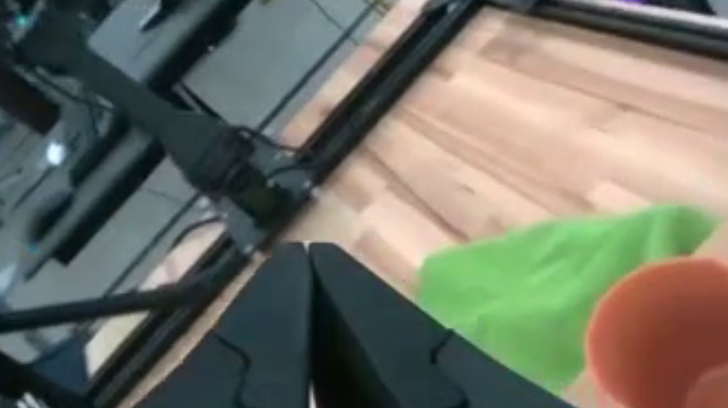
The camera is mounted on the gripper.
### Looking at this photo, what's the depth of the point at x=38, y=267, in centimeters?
121.5 centimeters

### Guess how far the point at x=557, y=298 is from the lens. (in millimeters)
534 millimeters

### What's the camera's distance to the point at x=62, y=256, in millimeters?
1228 millimeters

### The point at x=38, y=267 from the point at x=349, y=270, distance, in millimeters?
1265 millimeters

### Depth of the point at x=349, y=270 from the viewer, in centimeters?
9.6 centimeters

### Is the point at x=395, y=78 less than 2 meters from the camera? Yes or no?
yes

